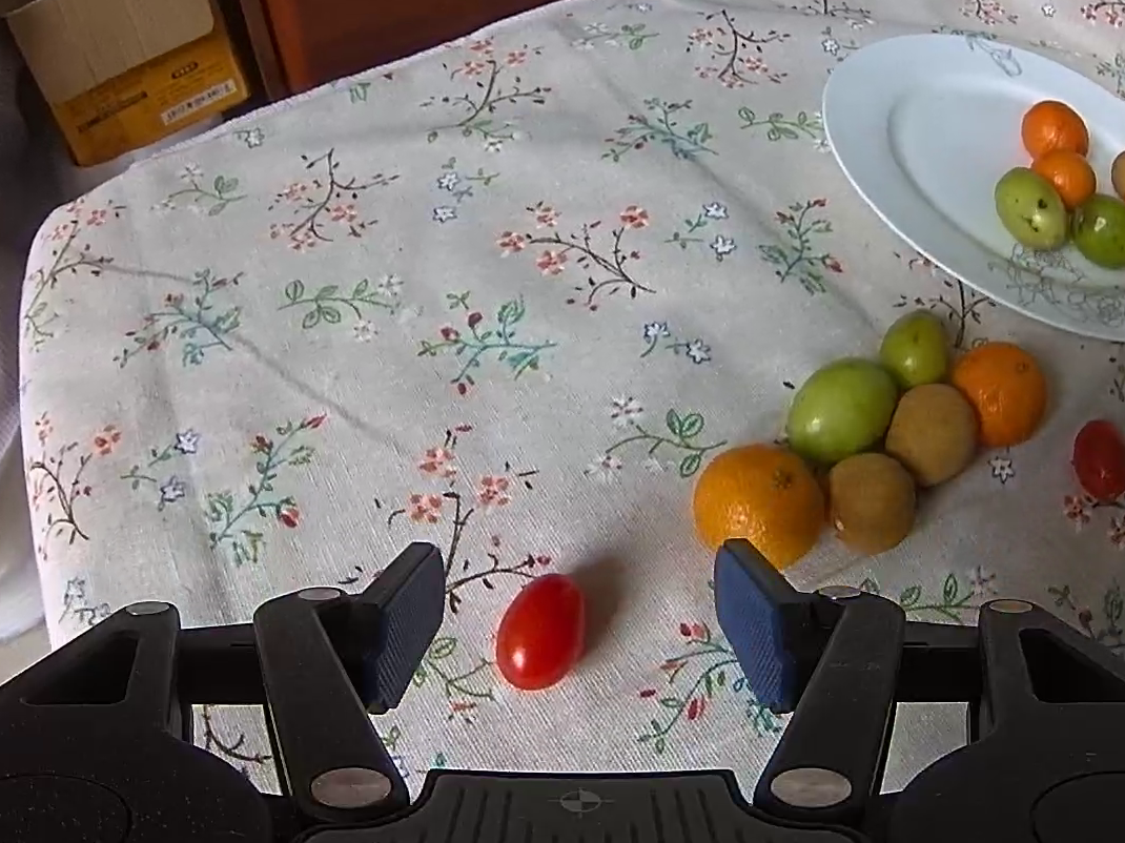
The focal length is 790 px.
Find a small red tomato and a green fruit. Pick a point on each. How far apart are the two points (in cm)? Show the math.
Small red tomato: at (543, 628), depth ≈ 18.2 cm
Green fruit: at (841, 409), depth ≈ 21.2 cm
Offset in the image plane ≈ 9.7 cm
Depth offset = 21.2 - 18.2 = 3.0 cm
Distance = sqrt(offset in the image plane^2 + depth offset^2) = sqrt(9.7^2 + 3.0^2) = 10.2 cm
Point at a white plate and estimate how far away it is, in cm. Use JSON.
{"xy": [923, 116], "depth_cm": 32.4}
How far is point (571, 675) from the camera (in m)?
0.188
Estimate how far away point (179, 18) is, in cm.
39.2
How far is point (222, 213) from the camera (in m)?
0.296
